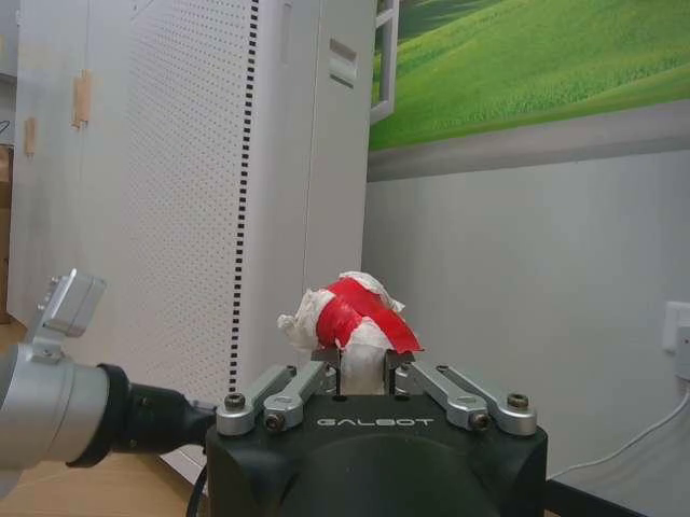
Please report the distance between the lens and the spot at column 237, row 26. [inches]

roughly 27.5 inches

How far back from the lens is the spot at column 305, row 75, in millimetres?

roughly 736 millimetres

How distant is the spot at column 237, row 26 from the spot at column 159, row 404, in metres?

roughly 0.634 metres

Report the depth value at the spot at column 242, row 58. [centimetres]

roughly 68.8 centimetres

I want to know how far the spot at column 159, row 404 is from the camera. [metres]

roughly 0.306 metres

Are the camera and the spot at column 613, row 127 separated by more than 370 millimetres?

yes

